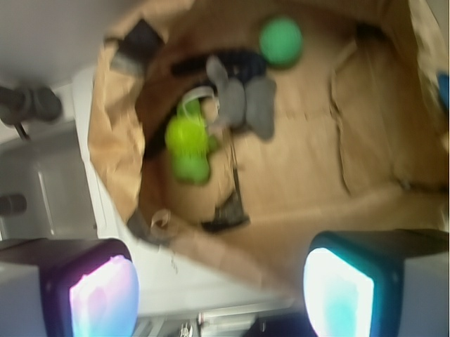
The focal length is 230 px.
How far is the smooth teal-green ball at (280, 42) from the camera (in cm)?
21.9
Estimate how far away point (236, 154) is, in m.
0.233
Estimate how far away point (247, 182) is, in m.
0.232
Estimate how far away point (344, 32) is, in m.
0.217
